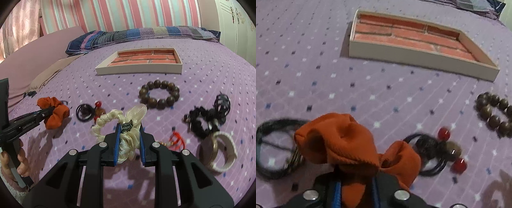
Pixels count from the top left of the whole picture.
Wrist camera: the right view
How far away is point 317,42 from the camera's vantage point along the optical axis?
370 mm

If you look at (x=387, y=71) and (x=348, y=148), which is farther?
(x=387, y=71)

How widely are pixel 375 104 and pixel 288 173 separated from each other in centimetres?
13.8

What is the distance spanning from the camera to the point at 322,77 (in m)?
0.271

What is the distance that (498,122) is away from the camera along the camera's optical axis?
0.249m

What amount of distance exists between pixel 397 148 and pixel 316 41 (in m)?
0.335

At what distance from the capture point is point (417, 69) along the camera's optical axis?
349 mm

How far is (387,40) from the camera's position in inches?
16.86

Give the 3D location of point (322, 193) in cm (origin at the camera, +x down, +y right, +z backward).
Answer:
(3.9, -2.6, -7.3)

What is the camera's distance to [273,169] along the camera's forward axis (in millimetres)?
147

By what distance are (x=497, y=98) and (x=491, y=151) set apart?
12.6cm

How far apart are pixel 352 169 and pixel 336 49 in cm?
30.8

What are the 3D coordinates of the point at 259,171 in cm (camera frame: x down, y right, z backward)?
(6.2, -11.1, -13.8)

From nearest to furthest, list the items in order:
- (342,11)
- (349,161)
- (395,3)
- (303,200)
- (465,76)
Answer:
(303,200) < (349,161) < (465,76) < (342,11) < (395,3)

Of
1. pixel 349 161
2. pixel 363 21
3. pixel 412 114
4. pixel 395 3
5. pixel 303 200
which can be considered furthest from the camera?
pixel 395 3

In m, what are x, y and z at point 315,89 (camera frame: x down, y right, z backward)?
(-0.020, -0.092, -0.246)

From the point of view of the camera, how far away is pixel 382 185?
0.083m

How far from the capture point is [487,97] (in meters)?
0.301

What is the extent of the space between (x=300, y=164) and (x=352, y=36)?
0.255 metres

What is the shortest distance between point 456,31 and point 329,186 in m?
0.597

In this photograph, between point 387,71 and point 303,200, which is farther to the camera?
point 387,71

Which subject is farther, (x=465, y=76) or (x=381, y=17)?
(x=381, y=17)

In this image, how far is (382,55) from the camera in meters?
0.338
